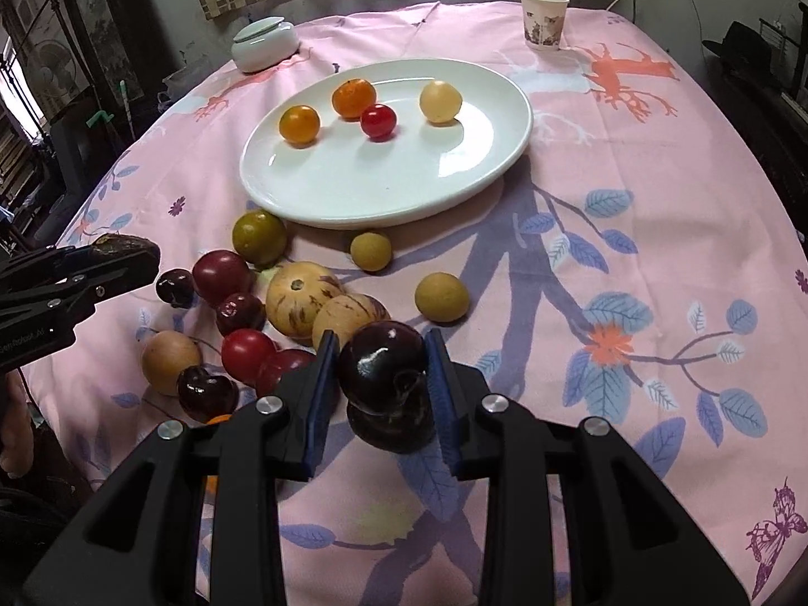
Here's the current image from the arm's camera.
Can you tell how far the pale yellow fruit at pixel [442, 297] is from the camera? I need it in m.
around 0.174 m

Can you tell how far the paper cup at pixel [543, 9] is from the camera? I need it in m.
around 0.335 m

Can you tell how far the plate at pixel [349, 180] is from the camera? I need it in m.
around 0.271 m

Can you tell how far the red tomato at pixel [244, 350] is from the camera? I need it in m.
around 0.171 m

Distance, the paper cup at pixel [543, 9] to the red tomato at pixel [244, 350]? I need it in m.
around 0.506 m

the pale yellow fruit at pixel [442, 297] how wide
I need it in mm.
around 29 mm

